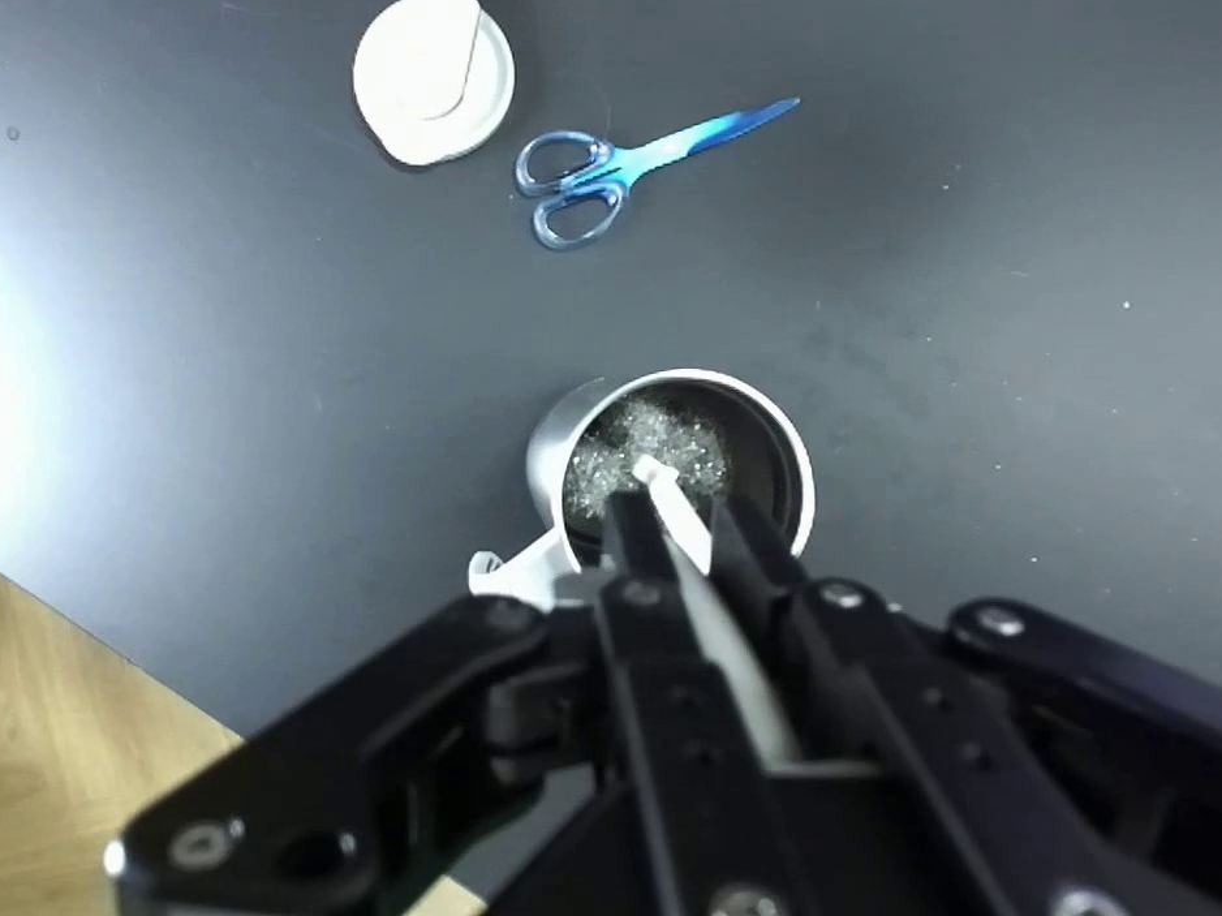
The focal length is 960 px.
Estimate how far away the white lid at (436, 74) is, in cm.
51.9
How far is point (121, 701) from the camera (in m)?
1.30
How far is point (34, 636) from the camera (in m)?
1.29
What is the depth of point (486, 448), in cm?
54.1
